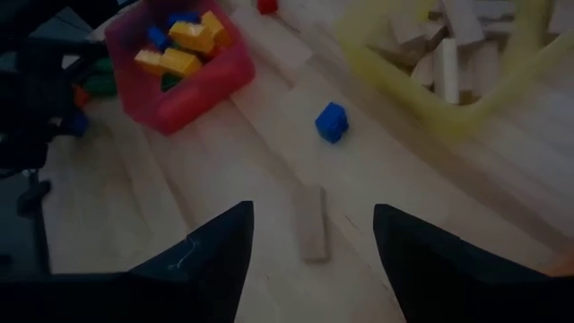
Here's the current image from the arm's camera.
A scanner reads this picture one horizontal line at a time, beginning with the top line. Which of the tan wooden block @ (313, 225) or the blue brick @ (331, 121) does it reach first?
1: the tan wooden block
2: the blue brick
2
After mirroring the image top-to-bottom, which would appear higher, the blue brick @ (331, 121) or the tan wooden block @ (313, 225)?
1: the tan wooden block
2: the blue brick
1
